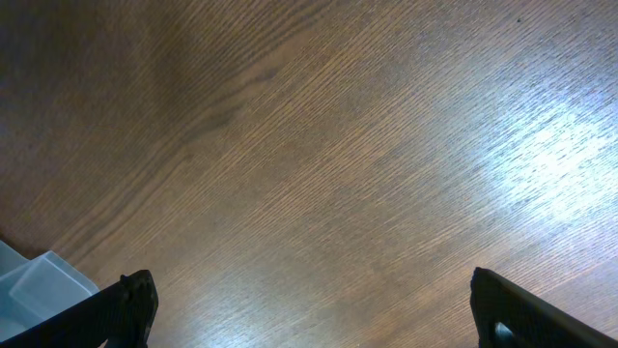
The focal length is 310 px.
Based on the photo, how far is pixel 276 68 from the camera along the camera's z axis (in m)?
0.223

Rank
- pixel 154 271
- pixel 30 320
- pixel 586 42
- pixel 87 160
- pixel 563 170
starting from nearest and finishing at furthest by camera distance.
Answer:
pixel 586 42 < pixel 563 170 < pixel 87 160 < pixel 154 271 < pixel 30 320

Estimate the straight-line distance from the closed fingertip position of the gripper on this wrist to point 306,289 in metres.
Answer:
0.203

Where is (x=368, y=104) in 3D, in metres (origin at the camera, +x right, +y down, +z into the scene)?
(0.045, -0.049, 0.225)

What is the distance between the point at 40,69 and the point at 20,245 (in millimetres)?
177

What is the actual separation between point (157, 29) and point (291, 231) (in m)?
0.184

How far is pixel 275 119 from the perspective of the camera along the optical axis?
0.773 feet

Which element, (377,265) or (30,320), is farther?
(30,320)

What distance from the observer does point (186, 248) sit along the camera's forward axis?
28.4 centimetres

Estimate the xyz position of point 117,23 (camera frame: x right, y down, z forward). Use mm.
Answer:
(-136, -108, 224)

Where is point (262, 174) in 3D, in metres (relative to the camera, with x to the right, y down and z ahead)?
(-0.035, 0.001, 0.252)

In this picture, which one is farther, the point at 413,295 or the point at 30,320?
the point at 30,320

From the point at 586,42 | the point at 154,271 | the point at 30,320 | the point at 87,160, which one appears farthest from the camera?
the point at 30,320

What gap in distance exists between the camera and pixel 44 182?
275 millimetres

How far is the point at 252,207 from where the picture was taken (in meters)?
0.262

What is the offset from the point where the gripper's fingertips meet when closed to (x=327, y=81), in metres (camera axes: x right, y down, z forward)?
(0.016, -0.100, 0.128)

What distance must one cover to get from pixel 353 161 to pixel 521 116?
0.397ft

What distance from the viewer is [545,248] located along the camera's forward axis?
0.249 metres

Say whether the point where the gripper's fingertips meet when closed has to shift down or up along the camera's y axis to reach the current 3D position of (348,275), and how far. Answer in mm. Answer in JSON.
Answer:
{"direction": "down", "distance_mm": 55}

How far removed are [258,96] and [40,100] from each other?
18.0 cm

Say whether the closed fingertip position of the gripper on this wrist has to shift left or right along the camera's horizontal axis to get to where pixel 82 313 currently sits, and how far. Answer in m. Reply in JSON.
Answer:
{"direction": "left", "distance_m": 0.050}

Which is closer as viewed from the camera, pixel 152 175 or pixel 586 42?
pixel 586 42

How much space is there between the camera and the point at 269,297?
292 millimetres

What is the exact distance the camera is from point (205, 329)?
31.4 cm

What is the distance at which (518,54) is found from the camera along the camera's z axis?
0.673 ft

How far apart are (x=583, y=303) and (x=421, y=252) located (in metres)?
0.144

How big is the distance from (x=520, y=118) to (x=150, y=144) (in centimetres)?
28.0
